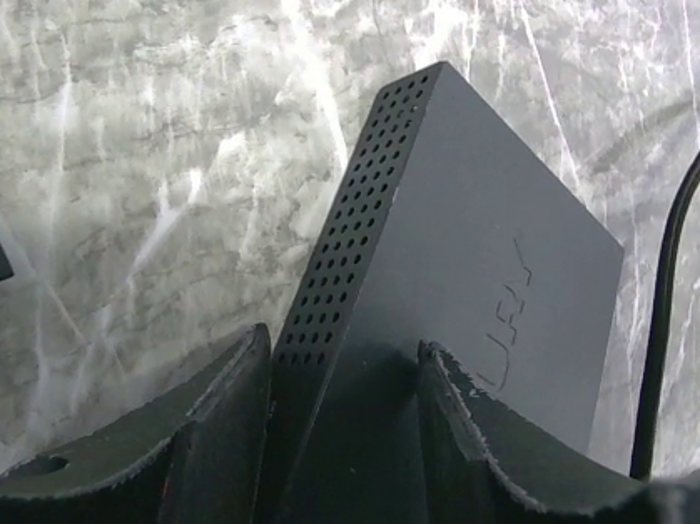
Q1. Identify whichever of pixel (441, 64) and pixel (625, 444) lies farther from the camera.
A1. Pixel (625, 444).

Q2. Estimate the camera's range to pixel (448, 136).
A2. 16.9 cm.

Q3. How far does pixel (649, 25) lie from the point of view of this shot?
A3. 31.0 cm.

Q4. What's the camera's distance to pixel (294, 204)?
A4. 16.7 cm.

